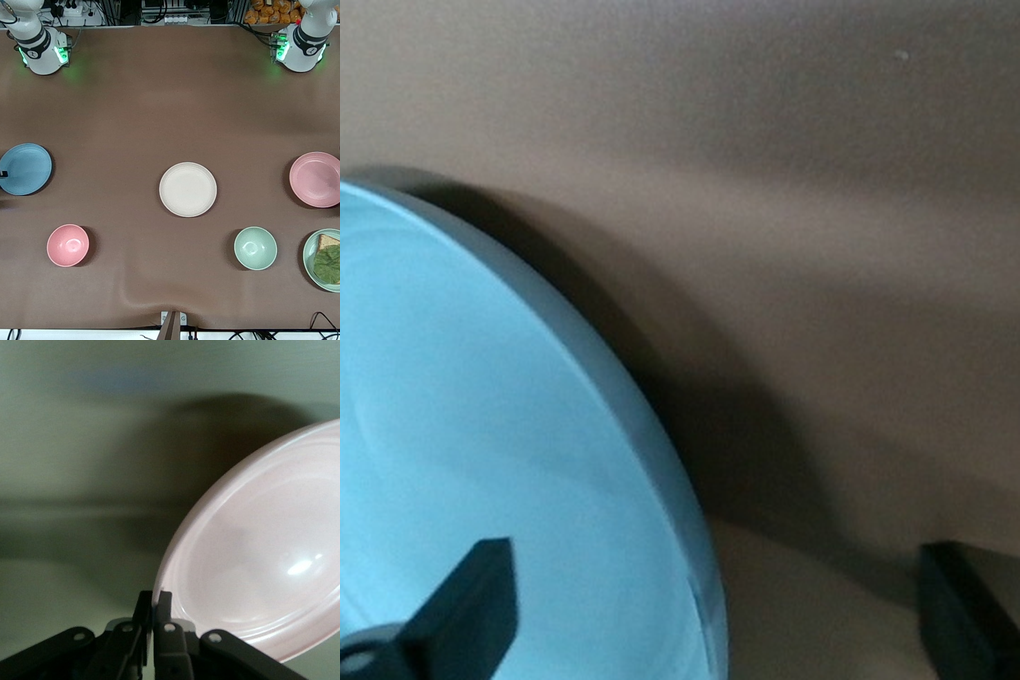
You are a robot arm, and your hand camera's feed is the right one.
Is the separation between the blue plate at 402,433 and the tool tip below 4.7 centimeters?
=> no
